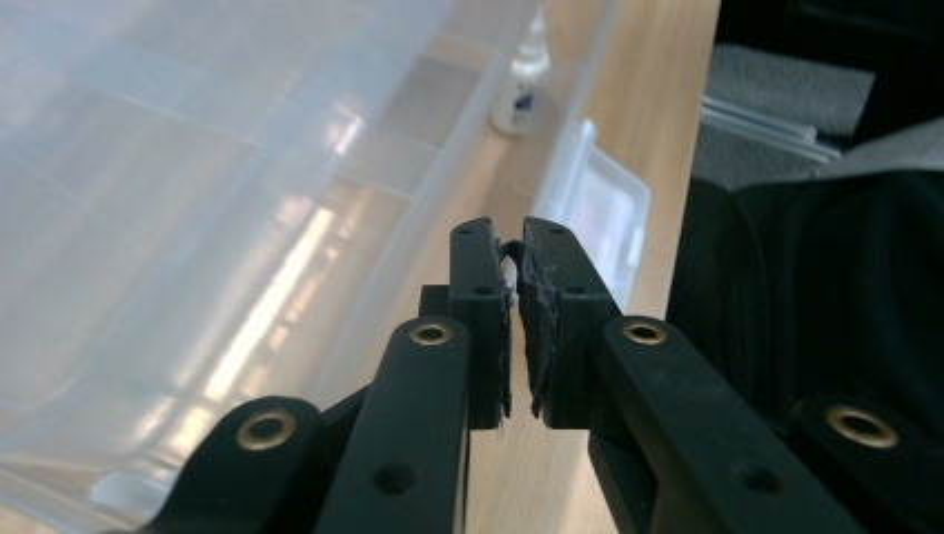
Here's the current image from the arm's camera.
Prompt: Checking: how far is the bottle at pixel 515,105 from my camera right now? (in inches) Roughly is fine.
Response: Estimated at 12 in.

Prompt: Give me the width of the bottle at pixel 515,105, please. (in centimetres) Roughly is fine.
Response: Around 2 cm, I'd say.

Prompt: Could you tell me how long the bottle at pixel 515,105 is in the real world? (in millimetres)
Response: Looks like 63 mm.

